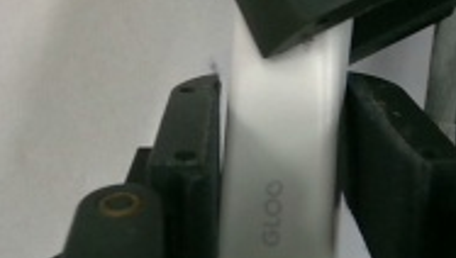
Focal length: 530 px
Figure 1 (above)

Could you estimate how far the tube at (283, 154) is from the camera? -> 8.6 cm
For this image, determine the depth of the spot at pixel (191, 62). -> 16.4 cm
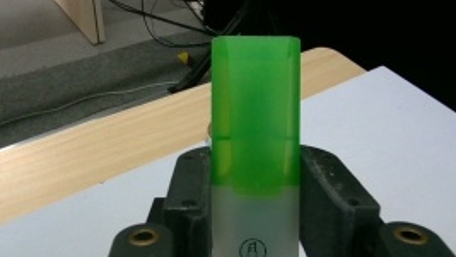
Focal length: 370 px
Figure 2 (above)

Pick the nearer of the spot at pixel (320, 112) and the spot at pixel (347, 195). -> the spot at pixel (347, 195)
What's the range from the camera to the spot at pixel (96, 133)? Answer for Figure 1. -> 15.5 cm
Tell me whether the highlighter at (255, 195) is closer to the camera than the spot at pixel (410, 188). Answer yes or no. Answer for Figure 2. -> yes
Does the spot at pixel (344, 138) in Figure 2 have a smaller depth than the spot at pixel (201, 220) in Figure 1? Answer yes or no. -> no
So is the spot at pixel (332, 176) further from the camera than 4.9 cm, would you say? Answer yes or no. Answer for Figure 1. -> yes
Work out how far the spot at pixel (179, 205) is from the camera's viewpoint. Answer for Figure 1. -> 7.5 cm
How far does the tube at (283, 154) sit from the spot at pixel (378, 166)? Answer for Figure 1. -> 1.5 cm
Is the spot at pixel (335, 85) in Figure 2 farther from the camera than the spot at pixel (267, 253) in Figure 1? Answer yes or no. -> yes
